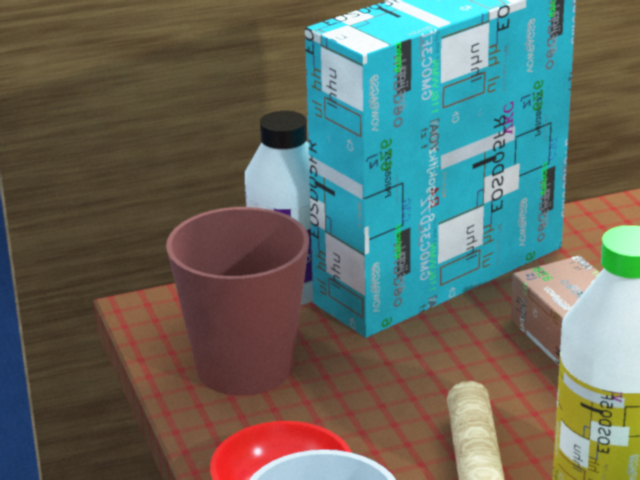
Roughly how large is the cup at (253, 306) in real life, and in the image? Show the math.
Actual span ≈ 11.4 cm
Edge pixels: (229, 208), (273, 388)
Apparent span = √((273 - 229)² + (388 - 208)²) = 185 px
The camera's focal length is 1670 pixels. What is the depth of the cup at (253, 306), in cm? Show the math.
Depth = focal length × actual span / apparent span = 1670 × 11.4 / 185 = 102.9 cm
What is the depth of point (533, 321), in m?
1.06
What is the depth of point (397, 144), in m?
1.02
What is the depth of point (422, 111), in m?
1.02
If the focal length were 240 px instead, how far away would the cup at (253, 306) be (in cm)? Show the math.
Depth = focal length × actual span / apparent span = 240 × 11.4 / 185 = 14.8 cm
